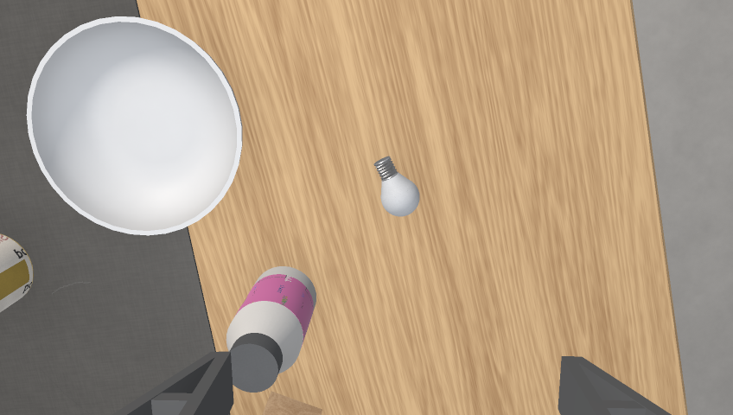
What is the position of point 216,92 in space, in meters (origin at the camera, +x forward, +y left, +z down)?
(0.382, 0.093, -0.071)

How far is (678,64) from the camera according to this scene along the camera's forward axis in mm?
1011

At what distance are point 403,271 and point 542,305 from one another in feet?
0.322

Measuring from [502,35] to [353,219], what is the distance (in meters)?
0.150

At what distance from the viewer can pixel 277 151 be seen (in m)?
0.405

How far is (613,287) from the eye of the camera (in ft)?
1.364

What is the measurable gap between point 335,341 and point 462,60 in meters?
0.212

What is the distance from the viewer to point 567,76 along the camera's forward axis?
1.250ft

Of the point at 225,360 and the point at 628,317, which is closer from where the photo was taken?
the point at 225,360

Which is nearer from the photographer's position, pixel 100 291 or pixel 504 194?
pixel 504 194

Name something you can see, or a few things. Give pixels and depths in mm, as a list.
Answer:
- bottle (270, 328): 352 mm
- bowl (134, 125): 400 mm
- bulb (396, 189): 384 mm

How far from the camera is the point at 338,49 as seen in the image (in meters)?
0.385

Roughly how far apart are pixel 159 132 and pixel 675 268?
39.25 inches

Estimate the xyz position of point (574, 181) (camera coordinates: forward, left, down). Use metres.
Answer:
(0.398, -0.134, -0.017)

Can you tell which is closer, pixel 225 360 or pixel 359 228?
pixel 225 360

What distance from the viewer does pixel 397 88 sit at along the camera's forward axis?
1.277 feet

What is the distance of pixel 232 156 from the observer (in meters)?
0.384

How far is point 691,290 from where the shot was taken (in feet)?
3.653
